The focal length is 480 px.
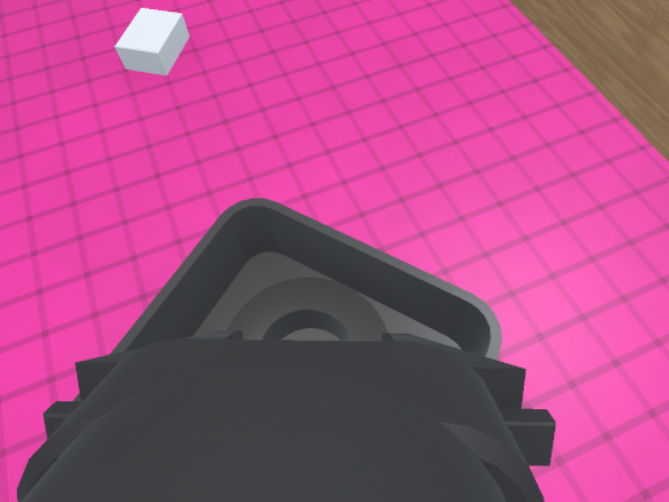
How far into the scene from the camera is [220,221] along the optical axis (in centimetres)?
16.5

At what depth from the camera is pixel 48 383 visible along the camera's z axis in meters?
0.176

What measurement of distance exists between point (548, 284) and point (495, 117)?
0.298 feet

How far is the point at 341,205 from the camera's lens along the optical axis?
21.2 centimetres

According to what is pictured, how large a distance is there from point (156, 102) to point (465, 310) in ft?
0.615

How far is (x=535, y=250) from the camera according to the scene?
7.84 inches

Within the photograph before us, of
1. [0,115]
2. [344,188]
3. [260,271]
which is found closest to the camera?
[260,271]

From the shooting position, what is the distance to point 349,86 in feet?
0.812

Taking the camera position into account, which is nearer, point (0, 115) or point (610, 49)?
point (0, 115)

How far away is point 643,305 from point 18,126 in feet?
0.968

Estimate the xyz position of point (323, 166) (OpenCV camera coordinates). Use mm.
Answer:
(-5, -39, 223)

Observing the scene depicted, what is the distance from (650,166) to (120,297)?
23.9 centimetres

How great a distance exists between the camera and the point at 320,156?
22.6cm

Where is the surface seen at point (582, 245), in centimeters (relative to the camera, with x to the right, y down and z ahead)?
(10.3, -0.2, 20.0)

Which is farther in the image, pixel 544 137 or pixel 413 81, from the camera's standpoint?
pixel 413 81

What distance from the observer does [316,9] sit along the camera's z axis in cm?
27.8

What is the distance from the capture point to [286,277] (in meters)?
0.192
